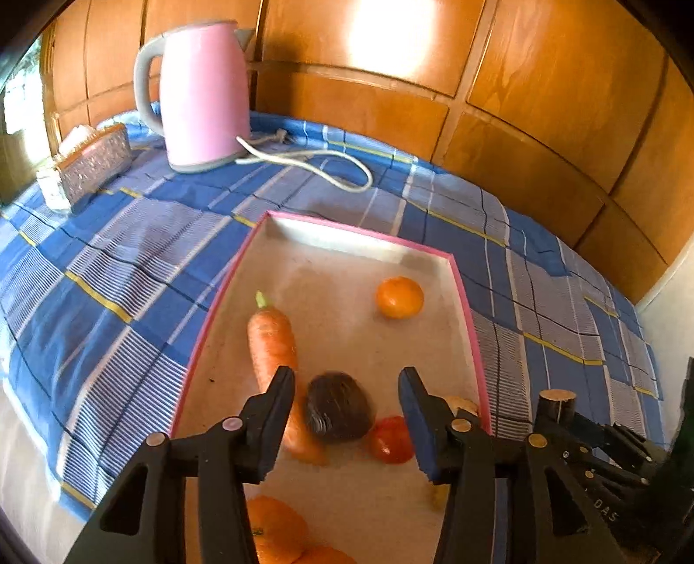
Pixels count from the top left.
lens-to-pink-rimmed tray at (468, 312) distance: 205mm
viewer distance to the carrot at (274, 347): 147mm
the surface at (418, 125) vs the red tomato at (391, 440) nearer: the red tomato at (391, 440)
camera proximity the surface at (475, 482) vs the surface at (140, 324): the surface at (475, 482)
